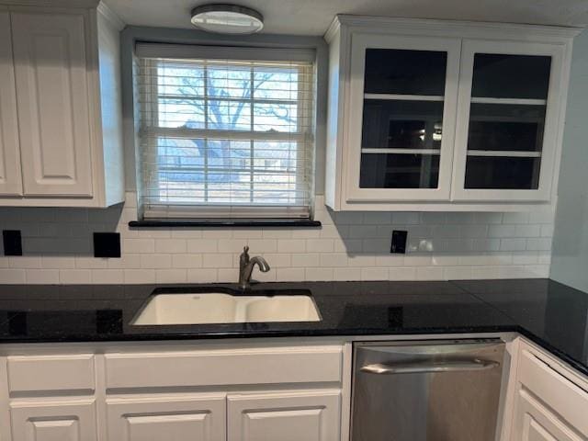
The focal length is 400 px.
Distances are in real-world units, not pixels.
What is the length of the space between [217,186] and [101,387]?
103 centimetres

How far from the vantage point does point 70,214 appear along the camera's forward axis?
1.93m

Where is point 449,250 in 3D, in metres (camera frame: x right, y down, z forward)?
(0.84, 0.16, 2.15)

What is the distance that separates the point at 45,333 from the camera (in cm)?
141

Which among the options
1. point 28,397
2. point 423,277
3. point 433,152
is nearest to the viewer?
point 28,397

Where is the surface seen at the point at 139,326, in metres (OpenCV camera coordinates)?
(-0.59, 0.40, 1.50)

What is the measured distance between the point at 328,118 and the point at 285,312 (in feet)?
3.19

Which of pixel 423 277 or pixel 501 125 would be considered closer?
pixel 501 125

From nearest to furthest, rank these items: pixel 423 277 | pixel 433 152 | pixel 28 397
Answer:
pixel 28 397
pixel 433 152
pixel 423 277

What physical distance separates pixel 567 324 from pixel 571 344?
227mm

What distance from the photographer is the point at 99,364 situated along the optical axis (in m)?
1.44

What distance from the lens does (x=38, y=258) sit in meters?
1.94

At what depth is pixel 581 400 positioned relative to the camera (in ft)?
4.09

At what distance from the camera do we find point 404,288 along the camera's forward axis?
2.02 m

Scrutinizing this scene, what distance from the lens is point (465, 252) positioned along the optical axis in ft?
7.08

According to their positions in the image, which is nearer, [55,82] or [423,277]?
[55,82]

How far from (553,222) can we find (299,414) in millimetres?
1707

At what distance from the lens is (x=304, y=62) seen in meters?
2.00

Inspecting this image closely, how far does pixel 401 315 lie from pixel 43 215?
1.73 meters

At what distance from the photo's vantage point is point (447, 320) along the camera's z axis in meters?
1.61

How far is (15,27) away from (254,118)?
103 cm

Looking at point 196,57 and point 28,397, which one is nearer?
point 28,397

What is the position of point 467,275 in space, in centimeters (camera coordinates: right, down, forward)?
(95, 30, 217)
